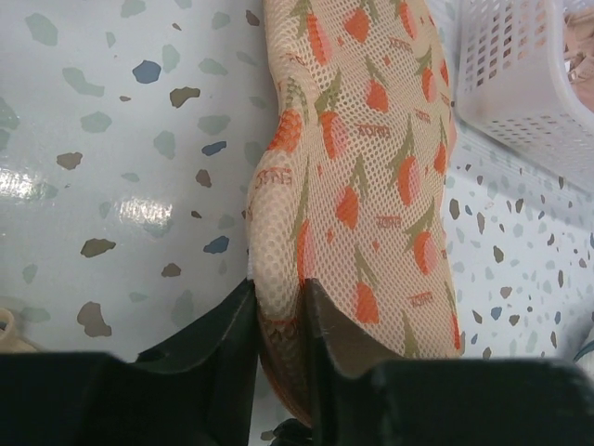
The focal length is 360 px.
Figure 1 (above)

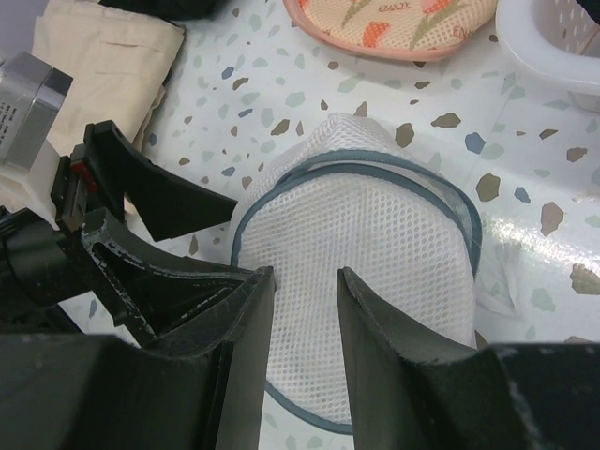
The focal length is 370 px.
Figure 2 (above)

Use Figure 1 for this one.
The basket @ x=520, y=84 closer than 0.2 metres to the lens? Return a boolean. false
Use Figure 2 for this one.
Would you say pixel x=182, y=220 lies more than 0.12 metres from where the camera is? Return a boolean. true
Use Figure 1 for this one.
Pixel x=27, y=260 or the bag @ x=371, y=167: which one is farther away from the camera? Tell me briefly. The bag @ x=371, y=167.
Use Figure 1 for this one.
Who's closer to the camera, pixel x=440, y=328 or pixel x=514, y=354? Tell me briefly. Going with pixel x=440, y=328.
